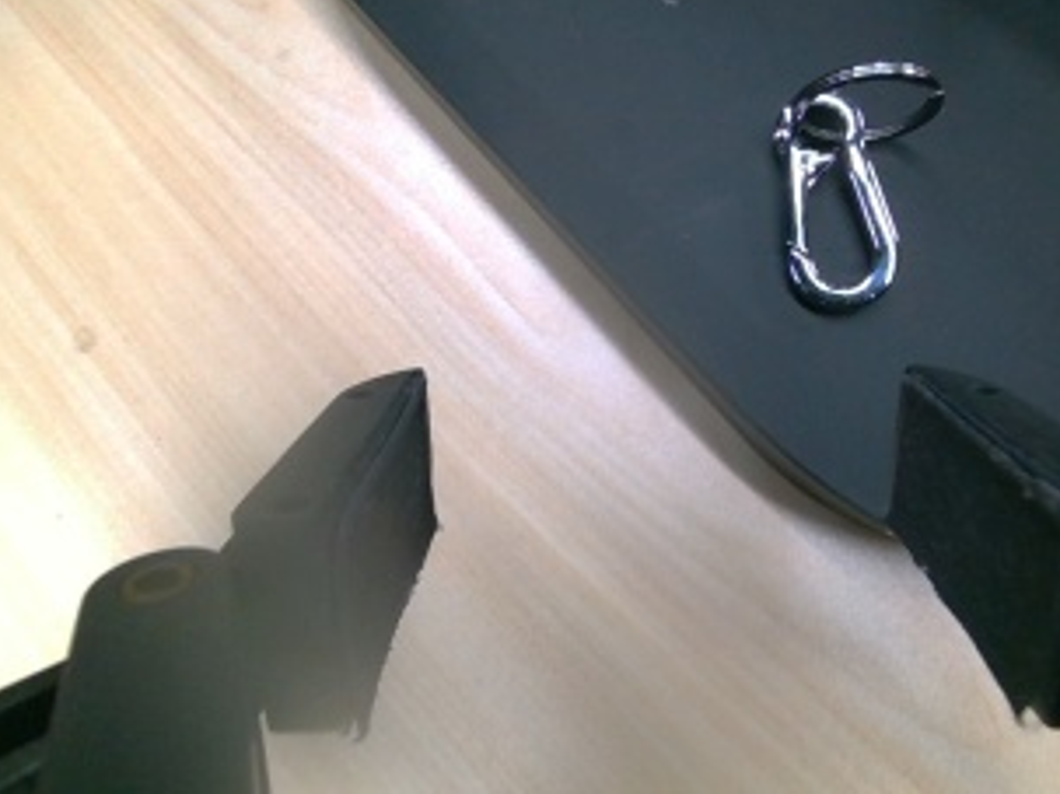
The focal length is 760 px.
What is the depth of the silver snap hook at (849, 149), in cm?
18.0
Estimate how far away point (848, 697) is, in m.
0.16
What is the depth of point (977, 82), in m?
0.17
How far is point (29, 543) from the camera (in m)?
0.18
